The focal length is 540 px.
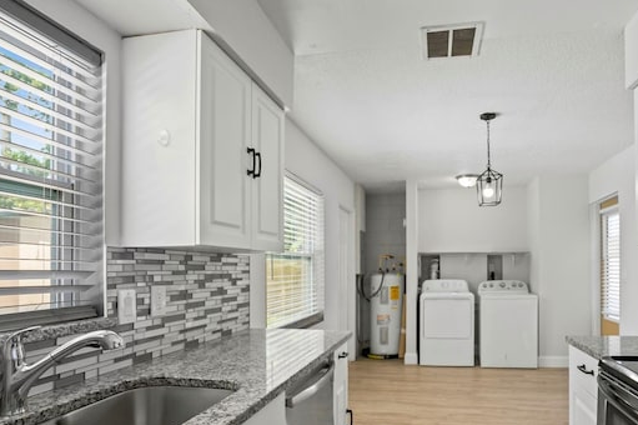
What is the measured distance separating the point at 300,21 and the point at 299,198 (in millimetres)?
2472

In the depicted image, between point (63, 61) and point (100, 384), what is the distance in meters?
1.02

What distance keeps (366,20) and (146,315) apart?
1586 mm

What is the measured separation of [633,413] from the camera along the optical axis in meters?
1.63

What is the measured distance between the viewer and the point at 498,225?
7436 millimetres

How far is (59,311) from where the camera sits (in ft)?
5.39

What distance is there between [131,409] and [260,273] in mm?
1832

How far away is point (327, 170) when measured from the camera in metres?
5.63

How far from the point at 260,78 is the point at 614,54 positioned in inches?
75.2

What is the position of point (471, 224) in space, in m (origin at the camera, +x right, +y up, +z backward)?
(2.10, -0.17, -7.48)

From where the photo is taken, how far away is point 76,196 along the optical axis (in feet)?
5.91

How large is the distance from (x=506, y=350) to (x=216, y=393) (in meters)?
5.59

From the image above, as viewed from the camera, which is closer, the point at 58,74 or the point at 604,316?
the point at 58,74

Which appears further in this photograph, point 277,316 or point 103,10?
point 277,316

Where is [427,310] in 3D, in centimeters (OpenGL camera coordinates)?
(135, -122, -670)

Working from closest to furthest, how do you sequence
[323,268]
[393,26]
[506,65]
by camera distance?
[393,26]
[506,65]
[323,268]

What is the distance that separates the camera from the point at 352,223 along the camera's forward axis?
714cm

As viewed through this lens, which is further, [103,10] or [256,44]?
[256,44]

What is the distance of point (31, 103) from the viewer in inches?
63.1

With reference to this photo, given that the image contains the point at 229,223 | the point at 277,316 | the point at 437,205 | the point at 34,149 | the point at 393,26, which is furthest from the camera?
the point at 437,205

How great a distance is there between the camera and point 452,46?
274 cm

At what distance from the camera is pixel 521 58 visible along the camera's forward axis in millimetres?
3003

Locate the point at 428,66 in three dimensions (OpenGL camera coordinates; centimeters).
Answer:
(63, 83, -312)
